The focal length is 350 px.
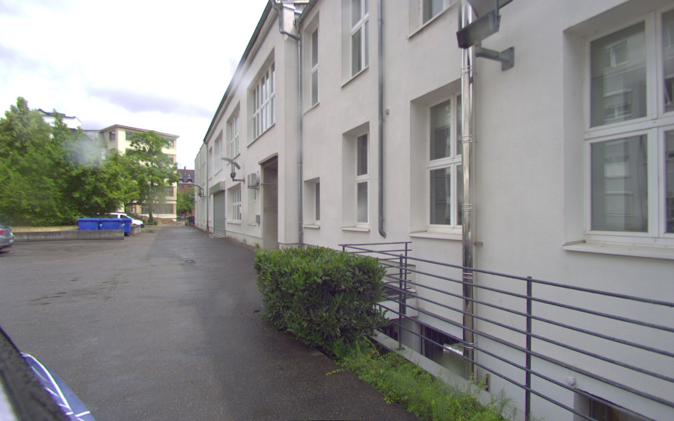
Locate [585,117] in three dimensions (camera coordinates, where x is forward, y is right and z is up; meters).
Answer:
(4.10, 2.96, 1.04)

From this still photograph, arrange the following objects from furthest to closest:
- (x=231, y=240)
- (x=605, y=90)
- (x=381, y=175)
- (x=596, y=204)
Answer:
1. (x=231, y=240)
2. (x=381, y=175)
3. (x=605, y=90)
4. (x=596, y=204)

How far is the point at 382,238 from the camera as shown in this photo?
7.35 m

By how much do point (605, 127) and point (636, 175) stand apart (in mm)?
755

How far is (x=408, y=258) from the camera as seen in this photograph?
6.49 m

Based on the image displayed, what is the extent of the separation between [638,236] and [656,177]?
61 centimetres

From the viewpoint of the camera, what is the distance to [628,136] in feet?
13.8

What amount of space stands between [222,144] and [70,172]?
1151cm

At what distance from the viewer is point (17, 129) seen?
36810mm

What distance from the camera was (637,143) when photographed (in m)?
4.23

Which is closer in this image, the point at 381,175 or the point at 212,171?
the point at 381,175

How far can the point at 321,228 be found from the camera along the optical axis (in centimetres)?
1025

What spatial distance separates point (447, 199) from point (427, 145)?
1387 millimetres

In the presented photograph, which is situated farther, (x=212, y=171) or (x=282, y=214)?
(x=212, y=171)

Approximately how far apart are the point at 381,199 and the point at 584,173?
3.64 meters

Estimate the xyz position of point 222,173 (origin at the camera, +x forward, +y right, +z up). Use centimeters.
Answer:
(2455, -770, 246)

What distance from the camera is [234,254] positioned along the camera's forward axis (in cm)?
1249

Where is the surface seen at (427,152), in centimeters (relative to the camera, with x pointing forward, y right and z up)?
(664, 182, 105)

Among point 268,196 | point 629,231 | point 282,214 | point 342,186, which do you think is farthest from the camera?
point 268,196

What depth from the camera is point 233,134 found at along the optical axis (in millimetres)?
21433

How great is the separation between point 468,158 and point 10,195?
31462mm

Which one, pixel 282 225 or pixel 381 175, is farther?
pixel 282 225

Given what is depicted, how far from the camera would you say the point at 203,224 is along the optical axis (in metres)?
35.3
